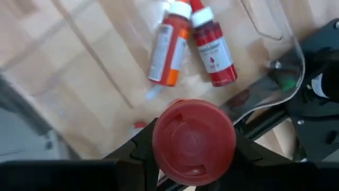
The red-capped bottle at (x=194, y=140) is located 0.037m from the end effector's fingertips.
